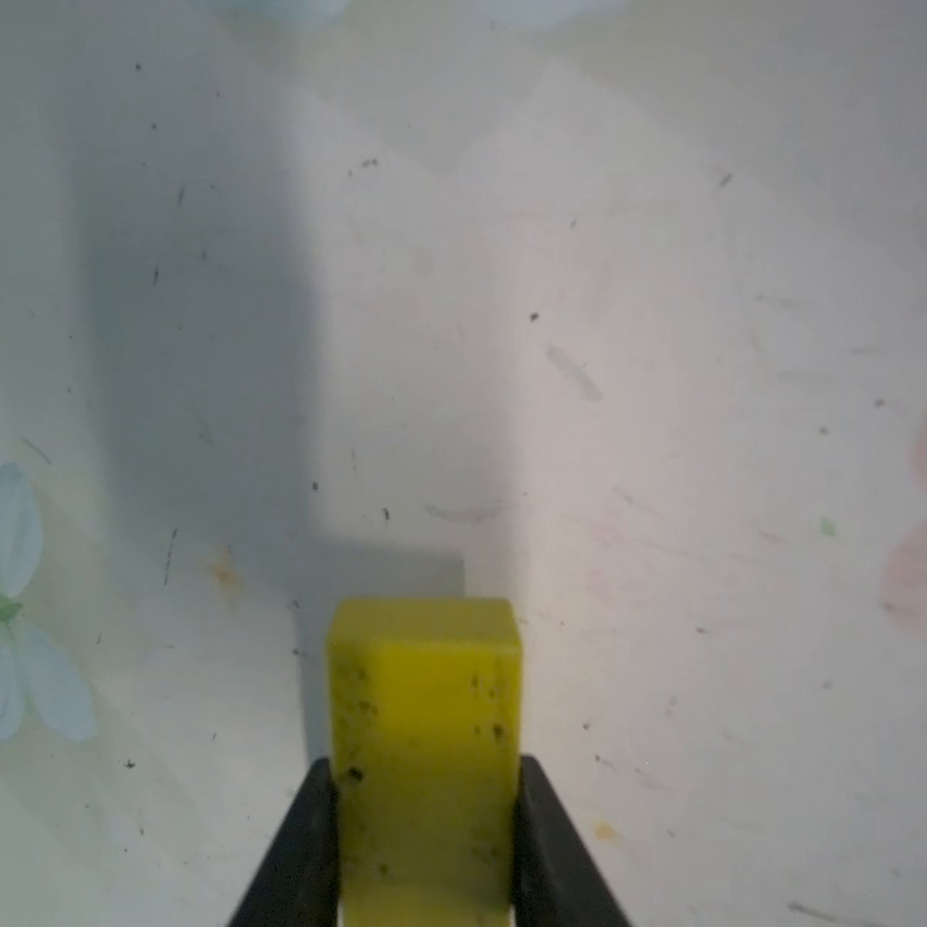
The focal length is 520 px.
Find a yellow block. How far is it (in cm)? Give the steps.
Position in the image: (425, 658)
Edge pixels: (331, 763), (517, 763)
Apparent size = 517 - 331 = 186 px
True size: about 2.7 cm
Depth = focal length * true size / apparent size = 520 * 2.7 / 186 = 7.5 cm
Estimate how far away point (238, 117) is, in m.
0.103
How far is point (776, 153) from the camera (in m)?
0.074
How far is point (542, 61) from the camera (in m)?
0.082
